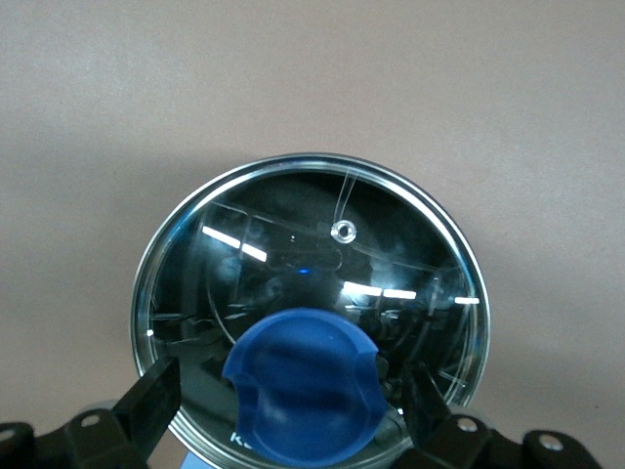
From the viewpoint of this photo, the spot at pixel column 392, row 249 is 18.9cm away.
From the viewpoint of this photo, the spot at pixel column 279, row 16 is 23.9cm away.
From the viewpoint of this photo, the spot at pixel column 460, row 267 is 17.6cm away.
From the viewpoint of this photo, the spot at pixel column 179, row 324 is 19.3cm away.
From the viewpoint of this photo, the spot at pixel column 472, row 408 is 27.5cm away.
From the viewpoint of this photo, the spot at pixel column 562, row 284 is 26.2cm away.
